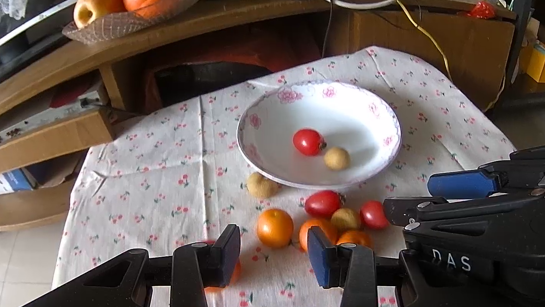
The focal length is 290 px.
Q: Tell me if the longan would slide into a 1 cm opening without touching the sides.
A: Yes B: No
A: B
Q: Teleop here, how wide is the red tomato so I can set the jaws?
A: 3.3 cm B: 4.9 cm
A: A
Q: Quick one: depth of the curved wooden TV stand?
A: 35.5 cm B: 58.8 cm
A: A
Q: Which is the closer of the two, the red tomato or the white flowered bowl?
A: the white flowered bowl B: the red tomato
A: B
Q: From where this photo was taken, how far away is the apple?
A: 80.7 cm B: 28.9 cm C: 48.3 cm D: 134.8 cm
A: B
